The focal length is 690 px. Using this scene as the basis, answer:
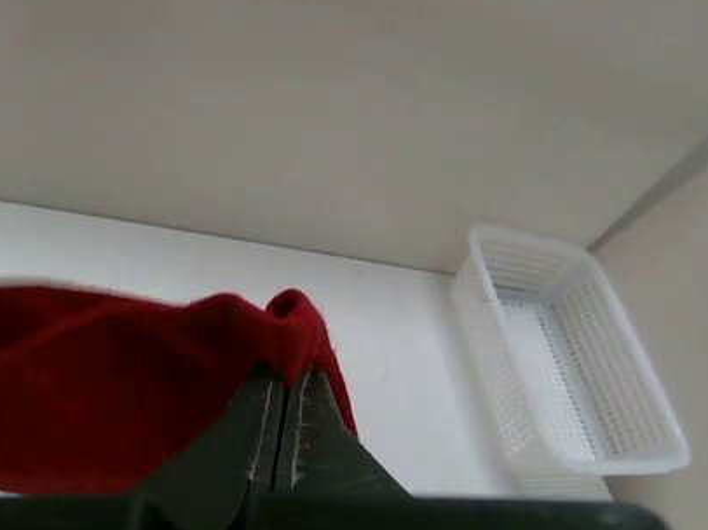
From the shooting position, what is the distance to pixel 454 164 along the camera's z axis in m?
0.826

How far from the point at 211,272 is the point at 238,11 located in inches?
11.52

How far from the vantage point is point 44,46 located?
0.580m

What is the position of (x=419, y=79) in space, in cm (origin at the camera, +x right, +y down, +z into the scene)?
(6.6, -18.8, 71.2)

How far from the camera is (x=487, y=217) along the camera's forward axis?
0.921 m

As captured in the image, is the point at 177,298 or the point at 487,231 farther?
the point at 487,231

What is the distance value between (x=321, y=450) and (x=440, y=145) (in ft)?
2.381

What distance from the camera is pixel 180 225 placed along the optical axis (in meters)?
0.790

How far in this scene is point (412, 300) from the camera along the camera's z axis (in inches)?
36.42

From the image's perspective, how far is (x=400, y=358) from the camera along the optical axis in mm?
853

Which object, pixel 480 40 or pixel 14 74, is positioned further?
pixel 480 40

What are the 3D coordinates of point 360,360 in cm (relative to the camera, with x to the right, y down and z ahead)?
(0.7, 11.4, 81.7)

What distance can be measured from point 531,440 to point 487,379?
0.356 feet

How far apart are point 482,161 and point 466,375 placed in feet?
0.902

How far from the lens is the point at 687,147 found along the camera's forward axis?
0.904m

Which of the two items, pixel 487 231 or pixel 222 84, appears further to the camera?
pixel 487 231

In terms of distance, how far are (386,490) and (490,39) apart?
26.64 inches

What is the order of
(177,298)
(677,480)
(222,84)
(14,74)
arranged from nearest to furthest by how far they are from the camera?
1. (14,74)
2. (222,84)
3. (177,298)
4. (677,480)

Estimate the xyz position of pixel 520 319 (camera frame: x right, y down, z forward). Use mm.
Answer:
(246, 83, 1028)

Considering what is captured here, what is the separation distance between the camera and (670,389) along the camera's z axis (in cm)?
89.9

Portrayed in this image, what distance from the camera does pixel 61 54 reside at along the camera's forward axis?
0.590 meters

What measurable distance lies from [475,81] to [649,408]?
49.9 centimetres

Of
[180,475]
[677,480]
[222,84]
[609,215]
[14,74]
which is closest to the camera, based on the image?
[180,475]
